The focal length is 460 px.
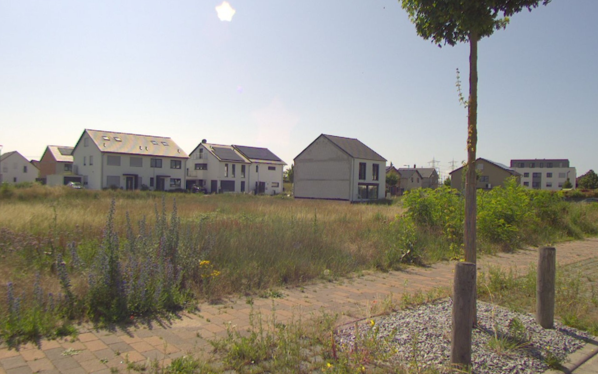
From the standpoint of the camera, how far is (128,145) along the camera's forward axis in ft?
227

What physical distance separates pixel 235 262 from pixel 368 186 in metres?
62.1

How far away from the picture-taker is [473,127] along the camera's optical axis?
488 centimetres

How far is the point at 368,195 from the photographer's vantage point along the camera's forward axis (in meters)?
67.6

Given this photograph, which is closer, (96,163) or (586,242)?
(586,242)

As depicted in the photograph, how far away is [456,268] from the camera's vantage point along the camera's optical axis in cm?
845

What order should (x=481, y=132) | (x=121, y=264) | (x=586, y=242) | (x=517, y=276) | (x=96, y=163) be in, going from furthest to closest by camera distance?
(x=96, y=163) → (x=586, y=242) → (x=517, y=276) → (x=121, y=264) → (x=481, y=132)

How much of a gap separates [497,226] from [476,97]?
8.33m

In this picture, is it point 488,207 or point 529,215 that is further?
point 529,215

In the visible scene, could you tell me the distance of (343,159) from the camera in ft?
216

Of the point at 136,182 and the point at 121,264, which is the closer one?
the point at 121,264

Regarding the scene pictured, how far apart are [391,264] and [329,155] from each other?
59983 millimetres

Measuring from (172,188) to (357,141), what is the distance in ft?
99.0

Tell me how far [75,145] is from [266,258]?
74.7 metres

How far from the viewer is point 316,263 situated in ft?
23.8

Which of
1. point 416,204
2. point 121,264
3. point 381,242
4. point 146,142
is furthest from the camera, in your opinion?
point 146,142

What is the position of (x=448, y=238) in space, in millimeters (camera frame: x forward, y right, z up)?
(10934, 3493, -1171)

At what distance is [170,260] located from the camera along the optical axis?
5.75 metres

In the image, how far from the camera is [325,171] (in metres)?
68.4

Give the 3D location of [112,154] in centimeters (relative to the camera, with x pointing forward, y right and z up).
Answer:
(6586, -2735, 449)

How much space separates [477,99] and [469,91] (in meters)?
0.13

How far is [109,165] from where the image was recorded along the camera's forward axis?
65.5 metres

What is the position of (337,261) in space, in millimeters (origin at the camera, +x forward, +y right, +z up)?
(7692, 630, -1198)
